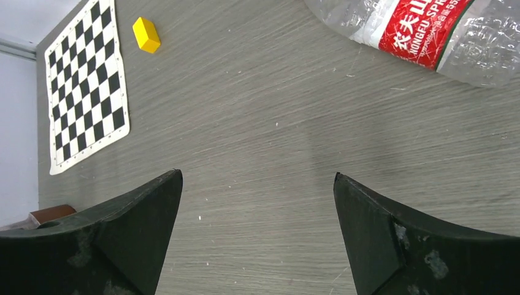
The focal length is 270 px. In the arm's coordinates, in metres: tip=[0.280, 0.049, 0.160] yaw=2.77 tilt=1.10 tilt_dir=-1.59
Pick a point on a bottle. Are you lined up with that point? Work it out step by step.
Bottle: pixel (455, 36)
Going straight down, the gripper lands at: (337, 178)
Error right in the picture ≈ 0.102 m
Error up in the picture ≈ 0.097 m
Picture right, in the arm's axes = (cos(yaw), sin(yaw)) = (cos(2.77), sin(2.77)) = (-0.932, 0.363)
Picture up, in the arm's axes = (-sin(yaw), cos(yaw)) = (-0.363, -0.932)
Move = error right * picture right + error up * picture up = 0.102 * (-0.932, 0.363) + 0.097 * (-0.363, -0.932) = (-0.130, -0.053) m
Goal = tip + move = (0.280, 0.049) + (-0.130, -0.053) = (0.150, -0.004) m
Length of the move = sqrt((-0.130)^2 + (-0.053)^2) = 0.140 m
Lined up (within 0.02 m)? 0.140 >= 0.02, so no
